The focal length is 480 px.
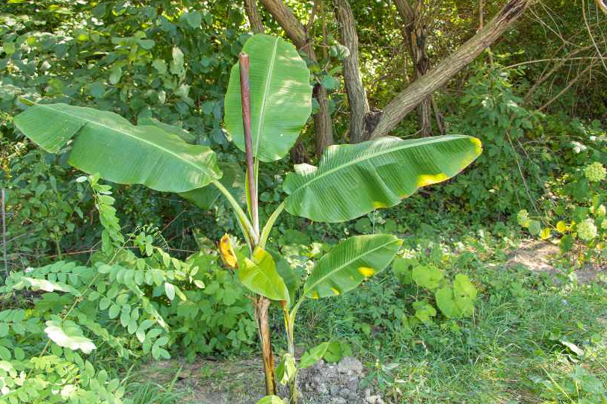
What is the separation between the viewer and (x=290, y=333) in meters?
2.66

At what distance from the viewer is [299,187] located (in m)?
2.68

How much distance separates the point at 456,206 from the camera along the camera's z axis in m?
5.97

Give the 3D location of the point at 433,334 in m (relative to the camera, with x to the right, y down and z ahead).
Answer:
(0.92, 0.95, 3.44)

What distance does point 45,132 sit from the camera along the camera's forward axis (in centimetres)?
250

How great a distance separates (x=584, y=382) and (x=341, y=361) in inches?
55.3

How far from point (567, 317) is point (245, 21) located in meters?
4.08

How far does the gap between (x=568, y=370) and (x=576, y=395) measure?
0.31 m

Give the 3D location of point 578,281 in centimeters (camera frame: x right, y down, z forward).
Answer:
(256, 74, 451)

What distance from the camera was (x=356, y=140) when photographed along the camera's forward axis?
5548 millimetres

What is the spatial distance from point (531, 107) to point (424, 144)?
16.6 feet

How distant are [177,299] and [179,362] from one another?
41cm

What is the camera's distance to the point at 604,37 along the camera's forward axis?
6.19 m

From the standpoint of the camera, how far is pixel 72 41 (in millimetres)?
3785

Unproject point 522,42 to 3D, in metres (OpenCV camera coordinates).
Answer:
(3.23, -2.35, 7.14)

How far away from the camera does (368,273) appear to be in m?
2.66

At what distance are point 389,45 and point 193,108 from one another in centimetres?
395

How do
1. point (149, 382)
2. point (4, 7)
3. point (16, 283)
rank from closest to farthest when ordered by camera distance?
point (16, 283)
point (149, 382)
point (4, 7)

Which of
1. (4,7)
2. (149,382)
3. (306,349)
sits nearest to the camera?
(149,382)

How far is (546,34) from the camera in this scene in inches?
279

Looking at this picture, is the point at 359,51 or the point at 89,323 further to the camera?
the point at 359,51

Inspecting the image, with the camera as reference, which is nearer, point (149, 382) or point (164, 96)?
point (149, 382)

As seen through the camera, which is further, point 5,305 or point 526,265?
point 526,265
